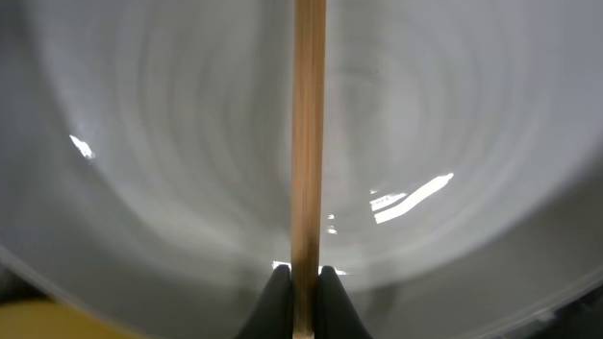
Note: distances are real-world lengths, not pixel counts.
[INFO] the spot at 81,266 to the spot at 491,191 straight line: 5.2 inches.
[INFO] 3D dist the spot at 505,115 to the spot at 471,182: 0.9 inches.
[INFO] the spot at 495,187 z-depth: 4.0 inches.
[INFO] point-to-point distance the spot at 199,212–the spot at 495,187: 3.8 inches.
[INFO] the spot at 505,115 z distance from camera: 3.4 inches.
